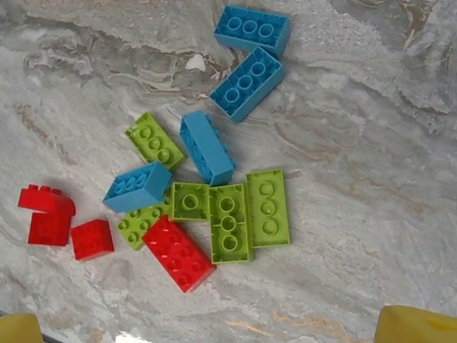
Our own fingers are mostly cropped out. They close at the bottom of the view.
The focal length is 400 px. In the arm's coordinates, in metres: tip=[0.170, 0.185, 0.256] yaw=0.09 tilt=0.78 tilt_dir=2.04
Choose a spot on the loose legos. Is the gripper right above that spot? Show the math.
Loose legos: at (203, 199)
Going straight down, the gripper lands at: (315, 300)
Error right in the picture ≈ -0.087 m
Error up in the picture ≈ 0.085 m
Picture right, in the arm's axes = (cos(yaw), sin(yaw)) = (cos(0.09), sin(0.09)) = (0.996, 0.090)
Picture up, in the arm's axes = (-sin(yaw), cos(yaw)) = (-0.090, 0.996)
Move = error right × picture right + error up × picture up = -0.087 × (0.996, 0.090) + 0.085 × (-0.090, 0.996) = (-0.094, 0.077) m
New position = tip + move = (0.170, 0.185) + (-0.094, 0.077) = (0.076, 0.262) m
Distance to move = √((-0.094)² + 0.077²) = 0.122 m
Lined up (within 0.02 m)? 0.122 ≥ 0.02, so no
